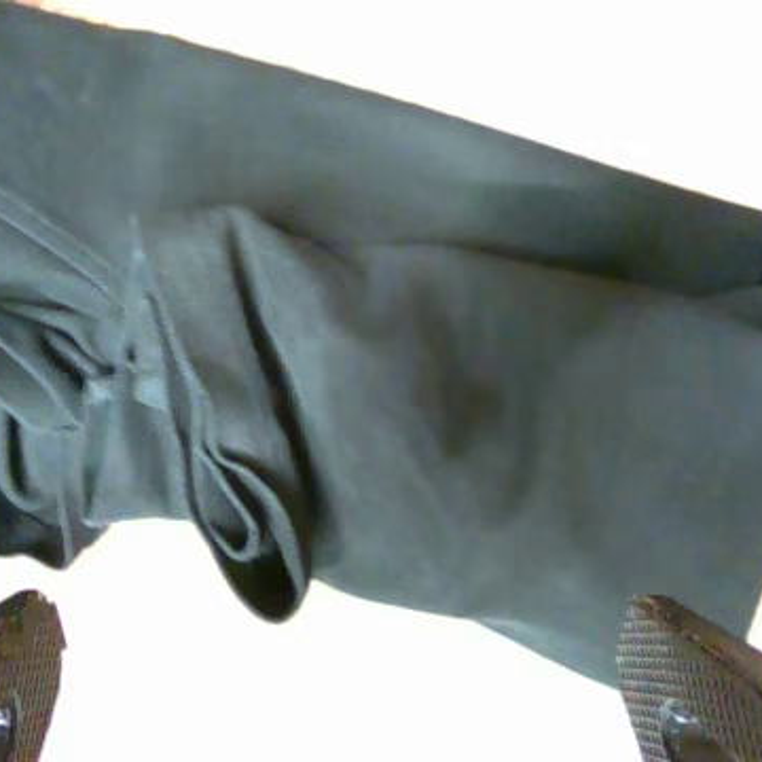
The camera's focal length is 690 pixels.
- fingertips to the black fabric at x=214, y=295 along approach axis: 97 millimetres
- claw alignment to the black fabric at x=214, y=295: left by 32 millimetres, up by 17 millimetres
